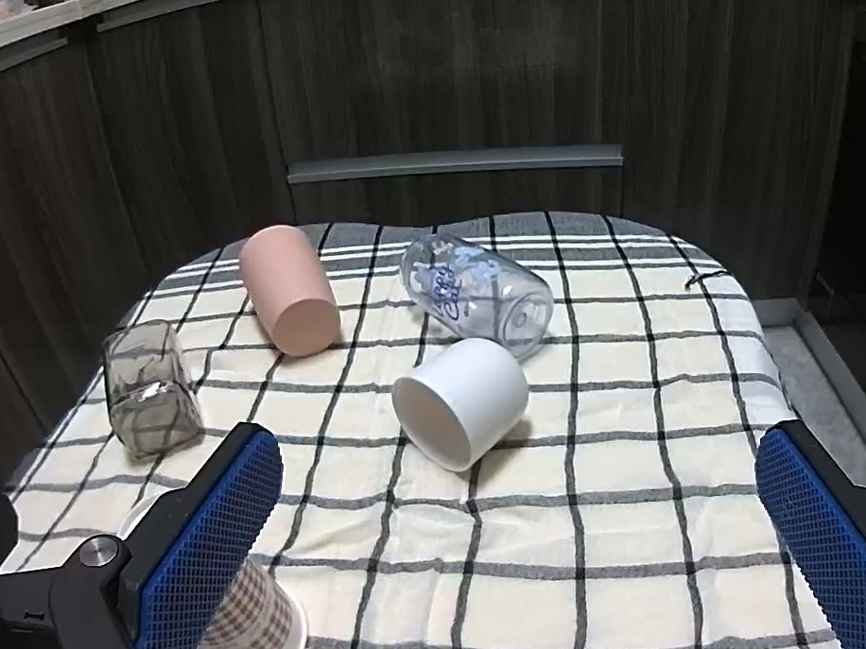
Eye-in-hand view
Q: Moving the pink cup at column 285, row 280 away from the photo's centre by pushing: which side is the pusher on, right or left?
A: right
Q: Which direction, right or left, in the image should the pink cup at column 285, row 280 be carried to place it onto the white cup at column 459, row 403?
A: right
